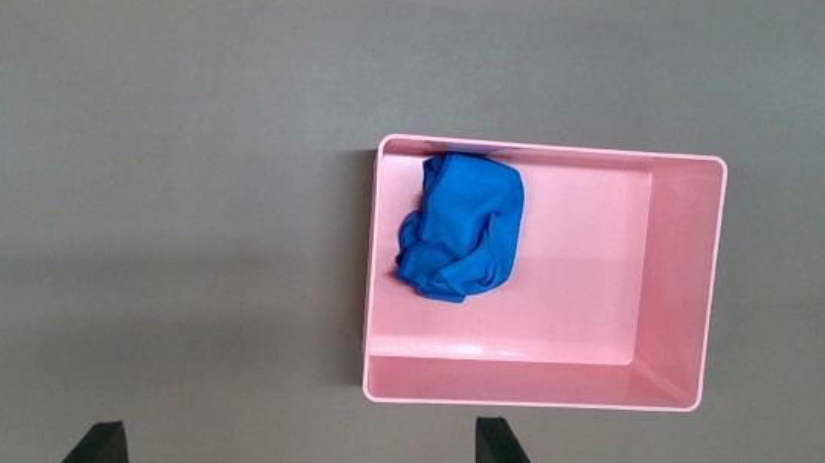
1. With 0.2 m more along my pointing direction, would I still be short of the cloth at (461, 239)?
Yes
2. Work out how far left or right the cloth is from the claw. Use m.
0.134 m right
